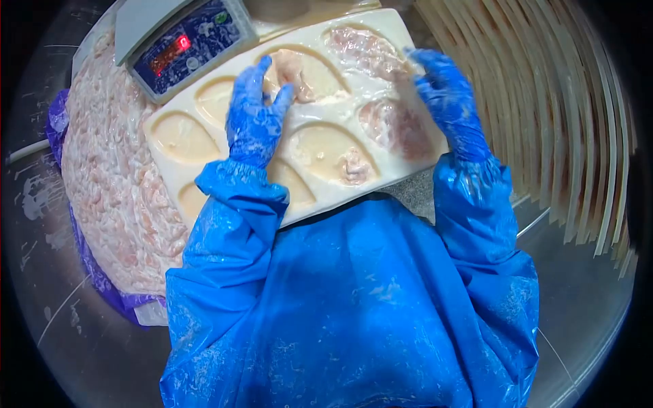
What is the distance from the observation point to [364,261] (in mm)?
238

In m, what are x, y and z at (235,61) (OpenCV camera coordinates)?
(-0.141, -0.220, 0.252)

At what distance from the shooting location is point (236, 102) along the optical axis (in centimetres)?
20.3

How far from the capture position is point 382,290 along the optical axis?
190mm

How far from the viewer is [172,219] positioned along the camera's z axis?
327 mm

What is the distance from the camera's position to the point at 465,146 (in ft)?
0.66

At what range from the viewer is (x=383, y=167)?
0.32 m

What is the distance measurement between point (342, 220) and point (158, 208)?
1.219 ft

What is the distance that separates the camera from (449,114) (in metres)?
0.20

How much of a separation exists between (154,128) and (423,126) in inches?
18.55

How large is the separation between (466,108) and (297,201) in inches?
11.09

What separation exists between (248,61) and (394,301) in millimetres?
370

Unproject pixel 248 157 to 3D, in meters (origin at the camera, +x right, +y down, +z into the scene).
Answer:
(-0.083, -0.048, 0.214)

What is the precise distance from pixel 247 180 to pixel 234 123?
6.8 centimetres

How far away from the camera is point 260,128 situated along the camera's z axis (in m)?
0.21

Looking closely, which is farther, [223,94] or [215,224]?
[223,94]

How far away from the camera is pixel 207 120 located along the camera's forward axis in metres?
0.28

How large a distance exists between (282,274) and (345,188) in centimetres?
16.2

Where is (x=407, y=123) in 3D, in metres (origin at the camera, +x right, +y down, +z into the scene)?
(0.132, -0.126, 0.301)
